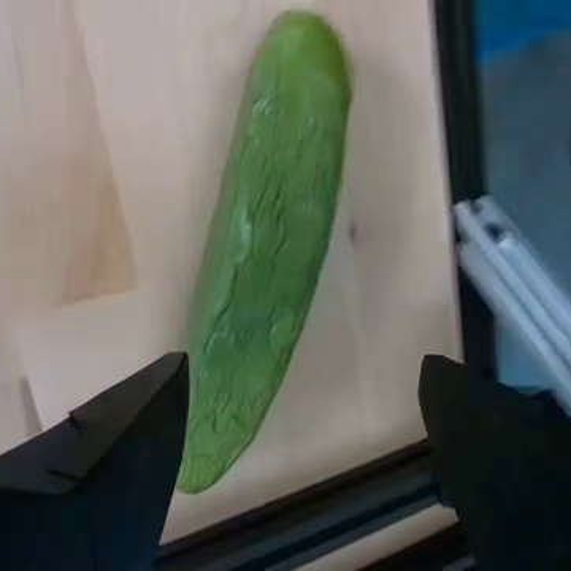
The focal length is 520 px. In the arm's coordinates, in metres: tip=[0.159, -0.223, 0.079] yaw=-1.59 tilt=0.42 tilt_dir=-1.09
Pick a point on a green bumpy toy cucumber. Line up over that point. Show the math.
Green bumpy toy cucumber: pixel (262, 245)
Spot straight below the gripper: (225, 319)
Offset right in the picture ~ 0.013 m
Offset up in the picture ~ 0.024 m
Picture right, in the arm's axes = (cos(yaw), sin(yaw)) = (cos(-1.59), sin(-1.59)) = (-0.019, -1.000)
Picture up, in the arm's axes = (-sin(yaw), cos(yaw)) = (1.000, -0.019)
Move = offset right * picture right + offset up * picture up = 0.013 * (-0.019, -1.000) + 0.024 * (1.000, -0.019) = (0.024, -0.013) m
New position = tip + move = (0.159, -0.223) + (0.024, -0.013) = (0.183, -0.236) m
Length of the move = sqrt(0.024**2 + (-0.013)**2) = 0.027 m
Lined up before the move (within 0.02 m)? 0.027 >= 0.02, so no
